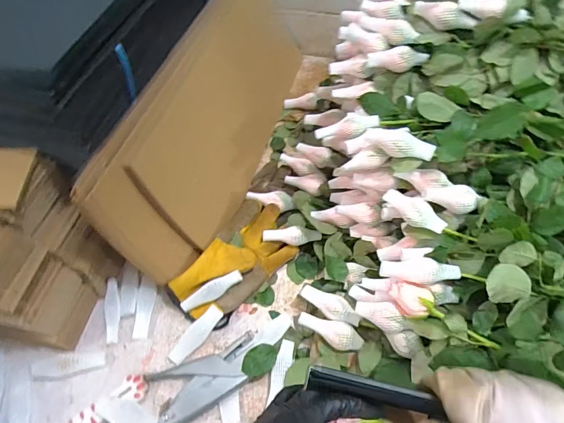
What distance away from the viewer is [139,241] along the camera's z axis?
1.602 ft

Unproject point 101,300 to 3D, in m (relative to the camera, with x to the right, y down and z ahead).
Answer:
(-0.270, 0.134, 0.569)

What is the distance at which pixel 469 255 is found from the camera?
1.492ft

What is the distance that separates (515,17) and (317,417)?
0.53 m

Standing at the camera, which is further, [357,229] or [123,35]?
[357,229]

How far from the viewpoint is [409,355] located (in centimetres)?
43.2

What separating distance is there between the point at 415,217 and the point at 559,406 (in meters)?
0.24

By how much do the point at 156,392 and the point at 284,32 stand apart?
2.430ft

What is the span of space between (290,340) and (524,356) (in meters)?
0.27

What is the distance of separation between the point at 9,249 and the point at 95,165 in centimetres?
13.8

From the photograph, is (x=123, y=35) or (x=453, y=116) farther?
(x=453, y=116)

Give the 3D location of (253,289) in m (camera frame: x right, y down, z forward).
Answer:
(-0.041, 0.115, 0.557)

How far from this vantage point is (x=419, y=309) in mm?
414

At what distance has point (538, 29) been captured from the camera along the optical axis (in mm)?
474

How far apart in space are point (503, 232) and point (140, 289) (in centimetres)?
49.0

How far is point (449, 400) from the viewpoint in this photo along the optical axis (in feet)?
0.92

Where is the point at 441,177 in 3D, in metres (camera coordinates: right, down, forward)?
(0.201, -0.042, 0.479)

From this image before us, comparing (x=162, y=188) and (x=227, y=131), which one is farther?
(x=227, y=131)

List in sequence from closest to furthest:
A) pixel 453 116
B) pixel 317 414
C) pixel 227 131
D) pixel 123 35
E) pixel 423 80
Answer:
pixel 317 414
pixel 123 35
pixel 453 116
pixel 423 80
pixel 227 131

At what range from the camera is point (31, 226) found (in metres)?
0.45

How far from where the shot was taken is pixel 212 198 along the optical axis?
24.08 inches

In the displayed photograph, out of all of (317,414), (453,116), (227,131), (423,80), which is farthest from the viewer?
(227,131)

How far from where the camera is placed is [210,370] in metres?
0.49
